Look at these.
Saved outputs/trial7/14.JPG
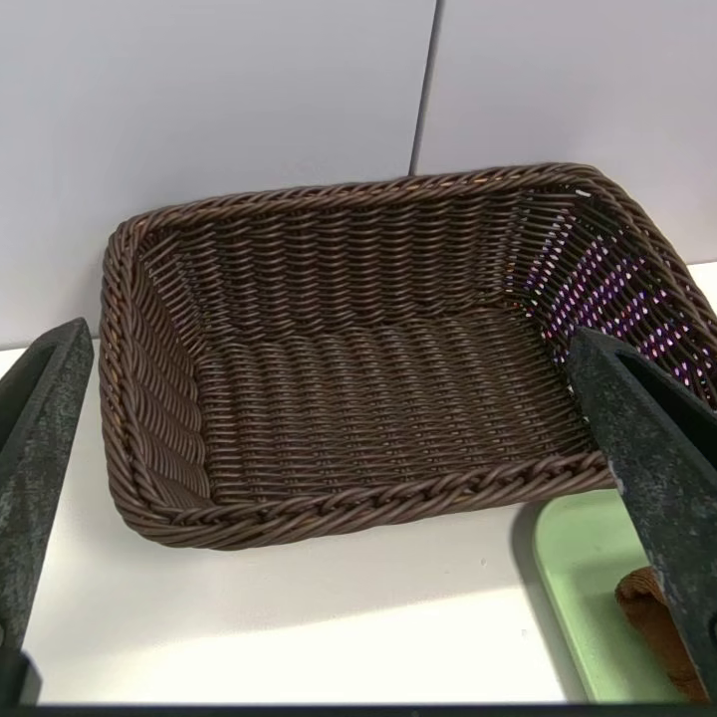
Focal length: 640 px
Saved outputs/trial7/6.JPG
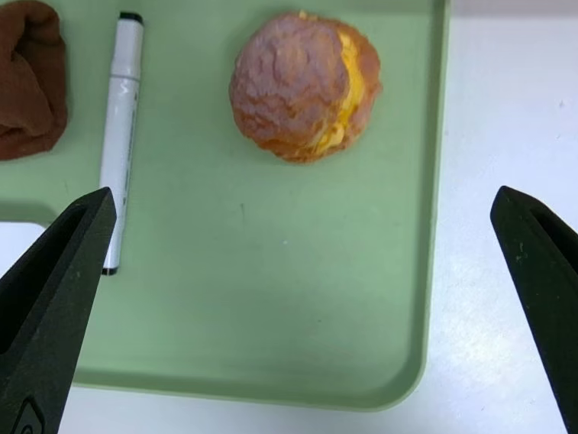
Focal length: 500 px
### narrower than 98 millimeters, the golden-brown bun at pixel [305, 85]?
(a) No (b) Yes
(b)

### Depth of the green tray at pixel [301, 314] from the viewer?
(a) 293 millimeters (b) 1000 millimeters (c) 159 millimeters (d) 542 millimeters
(a)

